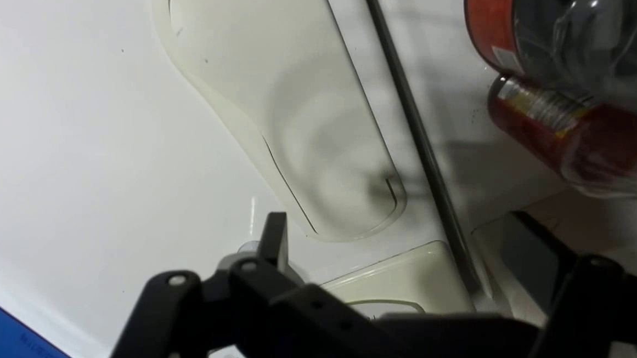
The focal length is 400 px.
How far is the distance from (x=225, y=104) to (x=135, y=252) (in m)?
0.205

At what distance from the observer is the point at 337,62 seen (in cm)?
34.3

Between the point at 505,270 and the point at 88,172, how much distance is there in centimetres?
43.3

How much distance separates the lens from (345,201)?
0.420 metres

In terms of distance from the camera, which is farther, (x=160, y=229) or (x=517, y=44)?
(x=160, y=229)

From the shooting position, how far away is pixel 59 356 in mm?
516

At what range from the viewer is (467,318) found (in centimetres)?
9.7

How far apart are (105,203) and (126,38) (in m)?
0.169

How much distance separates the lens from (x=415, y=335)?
0.292 ft

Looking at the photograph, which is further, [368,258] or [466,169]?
[368,258]

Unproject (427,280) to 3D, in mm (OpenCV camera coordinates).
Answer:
(119, 112, 441)

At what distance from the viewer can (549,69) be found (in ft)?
0.833

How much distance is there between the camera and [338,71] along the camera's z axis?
1.138 feet

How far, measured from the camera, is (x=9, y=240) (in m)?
0.420

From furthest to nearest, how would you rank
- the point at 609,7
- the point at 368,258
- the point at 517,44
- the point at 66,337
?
the point at 66,337
the point at 368,258
the point at 517,44
the point at 609,7

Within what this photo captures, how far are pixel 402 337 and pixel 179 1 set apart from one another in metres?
0.306

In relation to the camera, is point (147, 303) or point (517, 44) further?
point (517, 44)

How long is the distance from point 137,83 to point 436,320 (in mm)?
329

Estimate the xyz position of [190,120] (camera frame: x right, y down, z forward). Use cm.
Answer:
(-11.5, -5.3, 36.4)

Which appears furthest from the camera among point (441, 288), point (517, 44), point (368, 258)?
point (368, 258)

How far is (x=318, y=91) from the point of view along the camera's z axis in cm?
35.5

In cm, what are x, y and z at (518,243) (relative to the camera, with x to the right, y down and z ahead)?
(7.4, 2.4, 14.8)

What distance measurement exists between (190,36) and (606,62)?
11.01 inches
